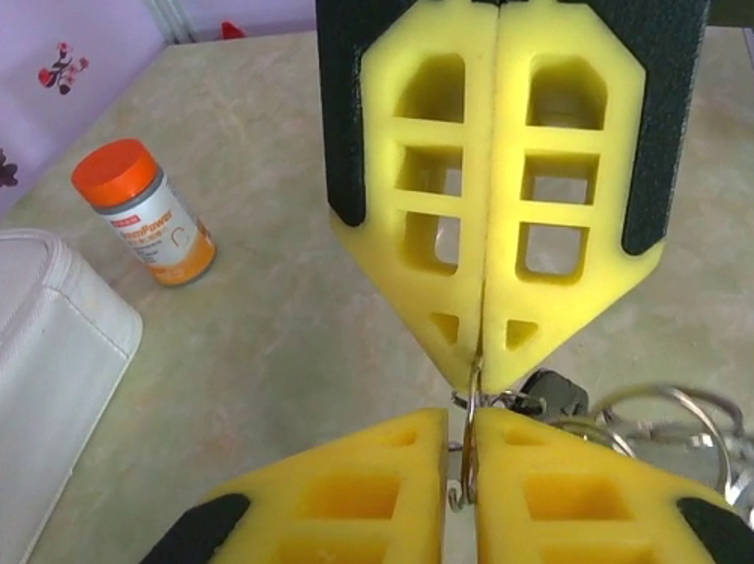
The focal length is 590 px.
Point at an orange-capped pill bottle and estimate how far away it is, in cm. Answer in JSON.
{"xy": [118, 178], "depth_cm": 38.8}
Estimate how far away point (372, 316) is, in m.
0.400
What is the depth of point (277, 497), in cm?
6.5
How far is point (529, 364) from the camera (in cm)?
9.5
